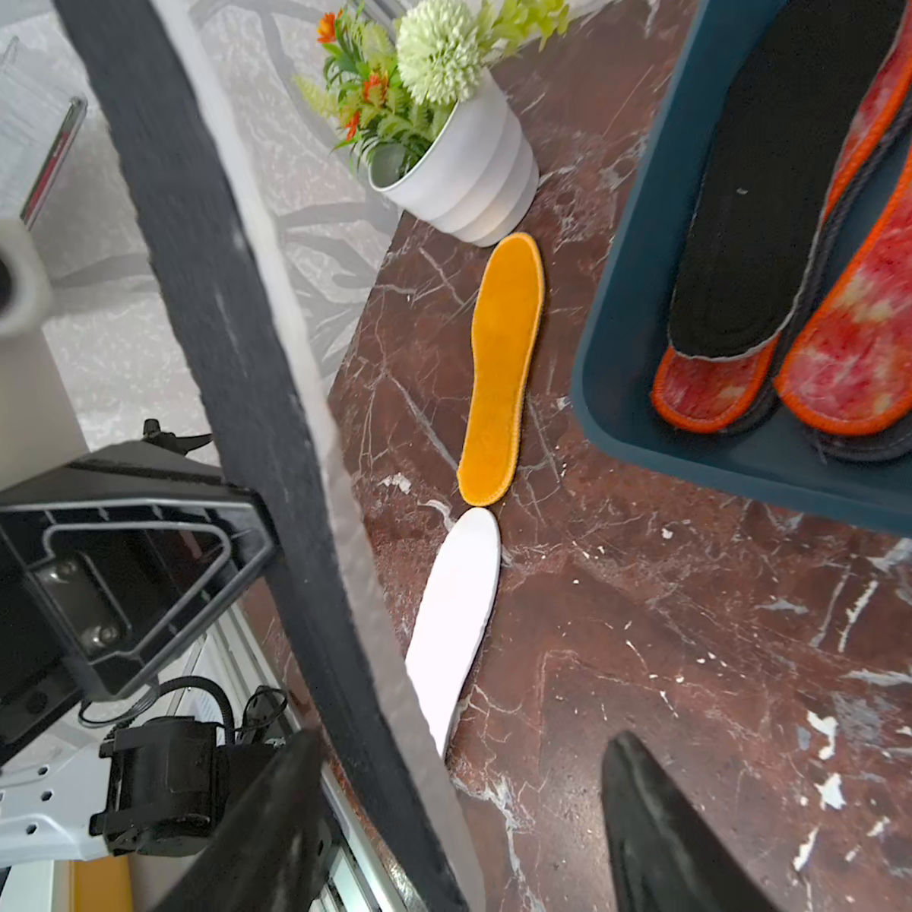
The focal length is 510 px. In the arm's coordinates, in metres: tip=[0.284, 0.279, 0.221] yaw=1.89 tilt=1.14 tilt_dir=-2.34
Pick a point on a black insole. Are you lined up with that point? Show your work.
Black insole: pixel (801, 83)
Going straight down, the gripper lands at: (795, 750)
Offset right in the image ≈ 0.092 m
Offset up in the image ≈ 0.304 m
Image right, in the arm's axes = (cos(yaw), sin(yaw)) = (cos(1.89), sin(1.89)) = (-0.314, 0.949)
Image up, in the arm's axes = (-sin(yaw), cos(yaw)) = (-0.949, -0.314)
Move = offset right · image right + offset up · image up = 0.092 · (-0.314, 0.949) + 0.304 · (-0.949, -0.314) = (-0.317, -0.008) m
New position = tip + move = (0.284, 0.279) + (-0.317, -0.008) = (-0.033, 0.271) m
Distance to move = √((-0.317)² + (-0.008)²) = 0.317 m
Lined up (within 0.02 m)? 0.317 ≥ 0.02, so no
